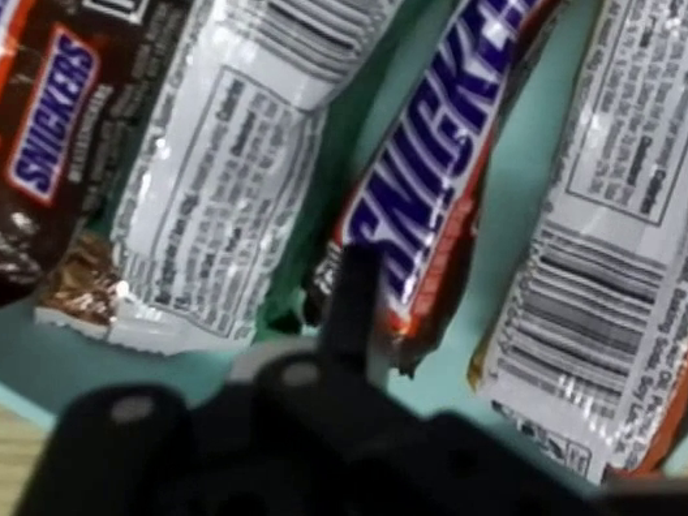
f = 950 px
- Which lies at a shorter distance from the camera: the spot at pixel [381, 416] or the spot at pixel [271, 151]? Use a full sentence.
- Of the spot at pixel [271, 151] and the spot at pixel [381, 416], the one nearer the lens is the spot at pixel [381, 416].
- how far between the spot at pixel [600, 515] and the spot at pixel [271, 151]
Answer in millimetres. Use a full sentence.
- distance from the spot at pixel [600, 515] to the spot at pixel [271, 151] is roughly 106 mm
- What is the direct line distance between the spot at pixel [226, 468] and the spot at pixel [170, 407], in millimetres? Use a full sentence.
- The 3D distance between the spot at pixel [226, 468] and the spot at pixel [170, 407] comes to 10 mm.
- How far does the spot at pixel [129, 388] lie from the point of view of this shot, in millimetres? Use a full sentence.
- Measured from the camera, the spot at pixel [129, 388] is 116 mm away.
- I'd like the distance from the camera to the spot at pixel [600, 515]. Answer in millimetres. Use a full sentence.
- In camera coordinates, the spot at pixel [600, 515] has a depth of 81 mm.
